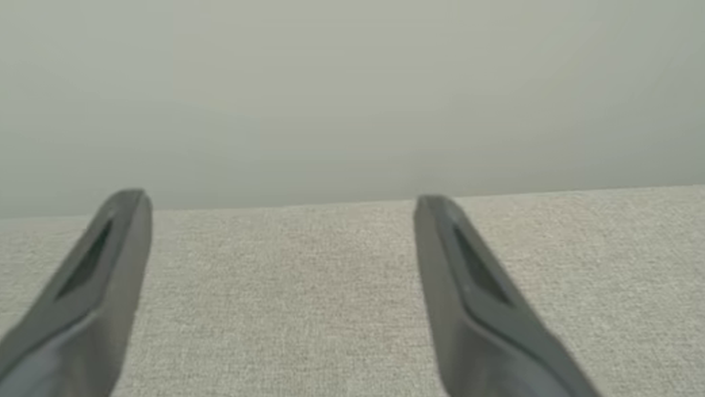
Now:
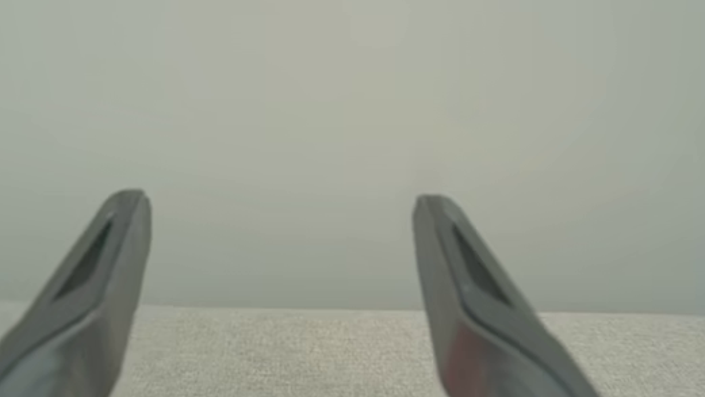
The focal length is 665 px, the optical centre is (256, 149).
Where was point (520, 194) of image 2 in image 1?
[553, 85]
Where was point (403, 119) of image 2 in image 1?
[434, 21]
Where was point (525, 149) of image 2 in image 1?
[556, 41]
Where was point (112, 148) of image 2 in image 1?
[157, 72]
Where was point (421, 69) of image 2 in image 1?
out of view
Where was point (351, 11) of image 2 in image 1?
out of view
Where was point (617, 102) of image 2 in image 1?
out of view
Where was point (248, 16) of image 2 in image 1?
out of view
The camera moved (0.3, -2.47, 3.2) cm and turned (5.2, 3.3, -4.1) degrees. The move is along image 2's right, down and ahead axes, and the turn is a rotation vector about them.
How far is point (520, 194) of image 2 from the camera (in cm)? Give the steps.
Same point in image 1: (553, 85)
Lens distortion: small
With the camera's turn undone = (553, 85) rotated by (-5.2, -3.3, 4.1) degrees = (509, 166)
Parallax in y = 166 - 194 = -28 px
Pixels from centre = 166 - 149 = 17 px
Depth = (focal length × move down - pixels from centre × move ahead) / parallax = (665 × (-2.47) - 17 × 3.2) / (-28) = (-1642.55 - 54.4) / (-28) = -1696.95 / (-28) = 60.6 cm
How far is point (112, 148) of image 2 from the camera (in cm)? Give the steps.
Same point in image 1: (157, 72)
Lens distortion: small
With the camera's turn undone = (157, 72) rotated by (-5.2, -3.3, 4.1) degrees = (122, 124)
Parallax in y = 124 - 148 = -24 px
Pixels from centre = 124 - 149 = -25 px
Depth = (focal length × move down - pixels from centre × move ahead) / parallax = (665 × (-2.47) - (-25) × 3.2) / (-24) = (-1642.55 - (-80)) / (-24) = -1562.55 / (-24) = 65.1 cm
